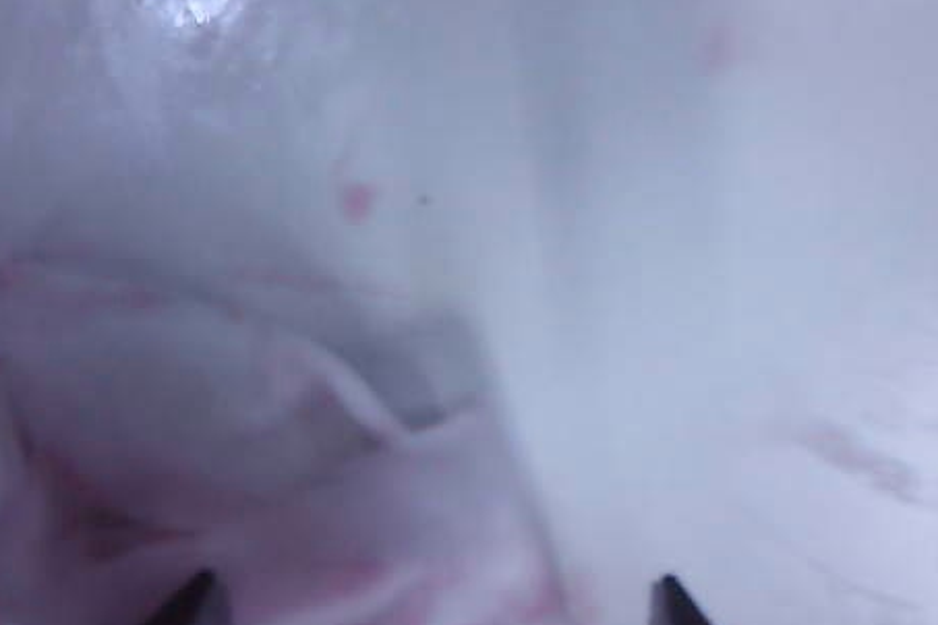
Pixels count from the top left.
Q1. If y coordinates were measured upward from the bottom edge of the photo, which of the cherry juice @ (355, 203) or the wet wipes @ (243, 499) would have the smaller y?
A1. the wet wipes

Q2. A horizontal line sweeps down the photo from the top edge. Which of the wet wipes @ (243, 499) or the cherry juice @ (355, 203) does it touch first?
A2. the cherry juice

